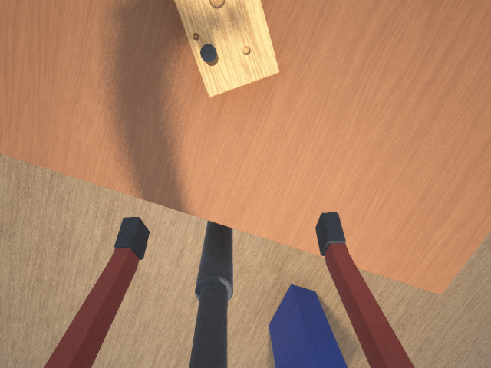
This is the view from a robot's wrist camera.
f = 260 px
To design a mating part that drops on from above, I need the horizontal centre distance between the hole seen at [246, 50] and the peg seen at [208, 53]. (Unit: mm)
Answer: About 55 millimeters.
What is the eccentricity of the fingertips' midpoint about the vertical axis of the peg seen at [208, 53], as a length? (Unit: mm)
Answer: About 118 millimeters.
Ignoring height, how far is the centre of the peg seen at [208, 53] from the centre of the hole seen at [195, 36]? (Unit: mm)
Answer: About 36 millimeters.
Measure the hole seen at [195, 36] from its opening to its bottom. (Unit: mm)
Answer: About 10 millimeters.
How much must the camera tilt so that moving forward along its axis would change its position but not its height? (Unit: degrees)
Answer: About 70 degrees.
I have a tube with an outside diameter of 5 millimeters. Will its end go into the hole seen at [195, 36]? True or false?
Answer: True.
